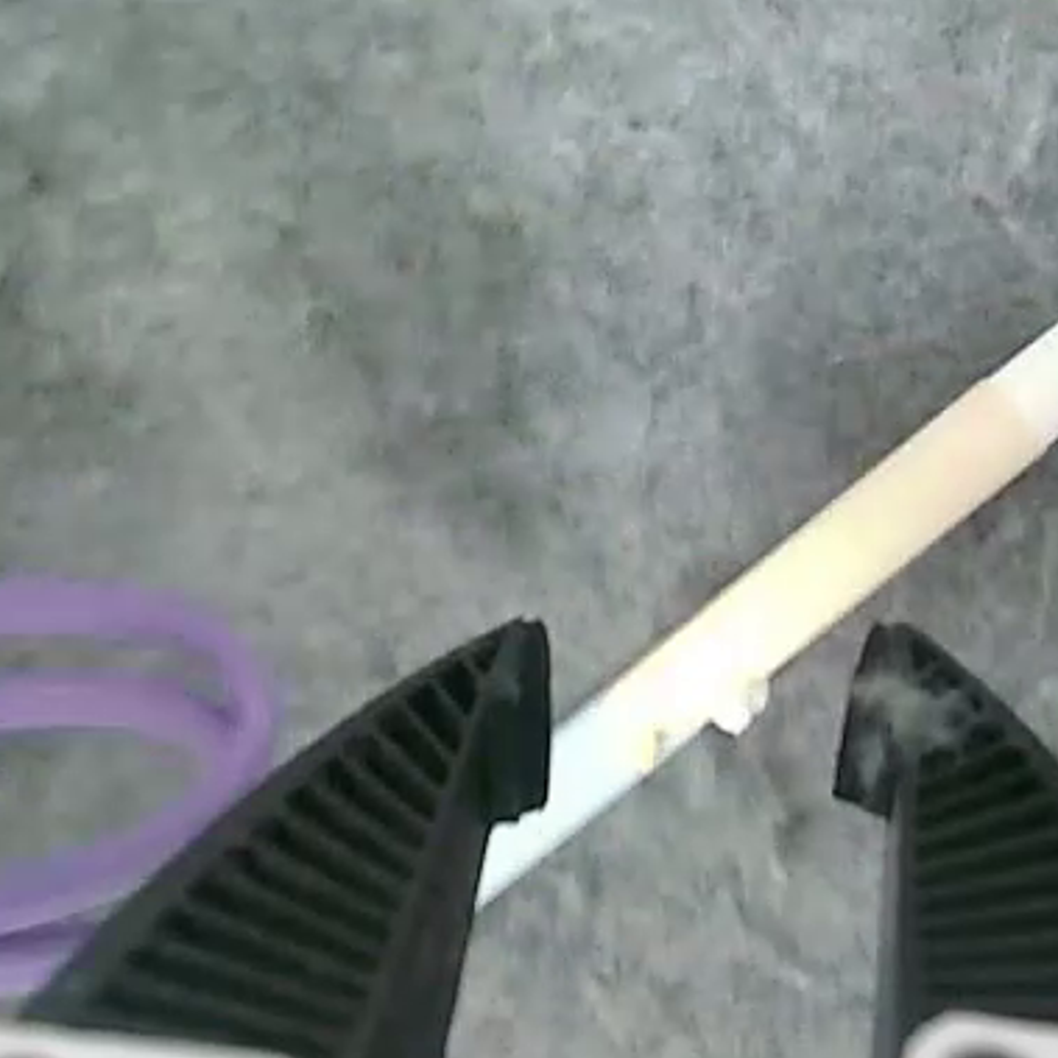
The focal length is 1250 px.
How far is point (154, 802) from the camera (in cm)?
18.7
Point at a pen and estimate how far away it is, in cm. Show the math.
Location: (855, 542)
Edges: (752, 564), (814, 639)
Span in pixels = sqrt((814 - 752)**2 + (639 - 564)**2) = 97 px
Physical span ~ 1.3 cm
Depth = focal length * physical span / span in pixels = 1250 * 1.3 / 97 = 16.8 cm
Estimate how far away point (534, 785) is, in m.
0.122
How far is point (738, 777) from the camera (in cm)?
17.0
